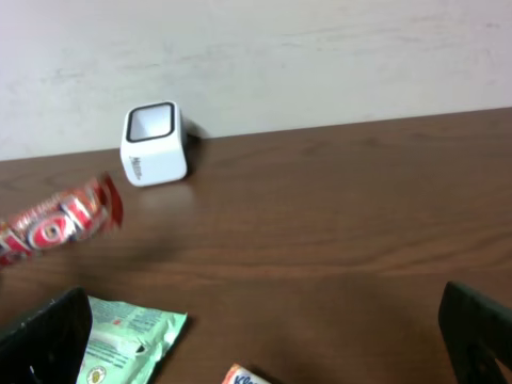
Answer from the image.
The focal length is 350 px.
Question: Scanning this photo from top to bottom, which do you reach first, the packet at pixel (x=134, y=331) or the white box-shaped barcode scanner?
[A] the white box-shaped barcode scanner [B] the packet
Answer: [A]

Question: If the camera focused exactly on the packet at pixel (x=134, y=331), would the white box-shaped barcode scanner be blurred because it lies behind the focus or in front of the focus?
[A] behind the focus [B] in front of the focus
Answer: [A]

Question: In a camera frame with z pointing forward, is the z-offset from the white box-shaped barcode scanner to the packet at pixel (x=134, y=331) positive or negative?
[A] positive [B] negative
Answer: [B]

